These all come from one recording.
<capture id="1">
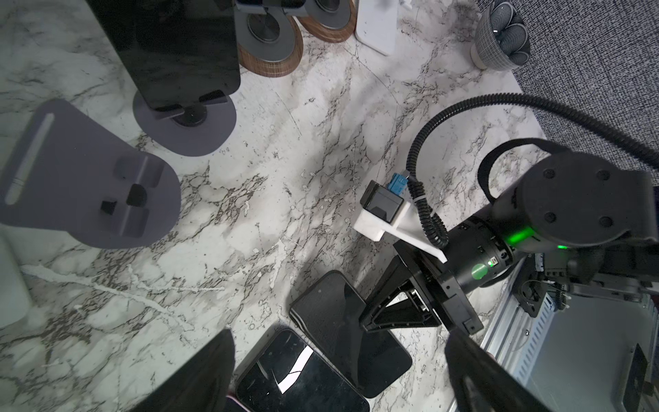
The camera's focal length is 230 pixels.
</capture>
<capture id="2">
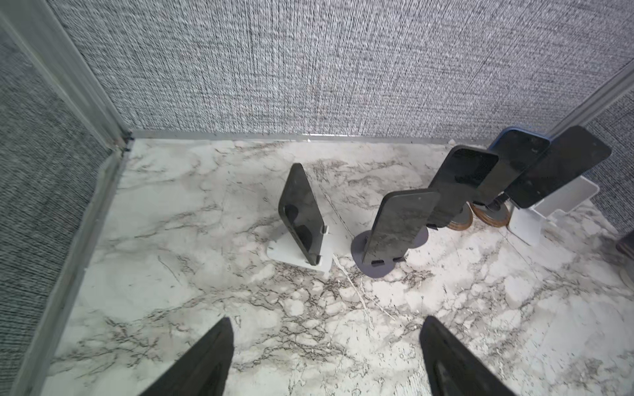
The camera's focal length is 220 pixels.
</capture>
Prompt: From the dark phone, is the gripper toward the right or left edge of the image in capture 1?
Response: Right

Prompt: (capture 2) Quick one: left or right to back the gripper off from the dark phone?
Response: Left

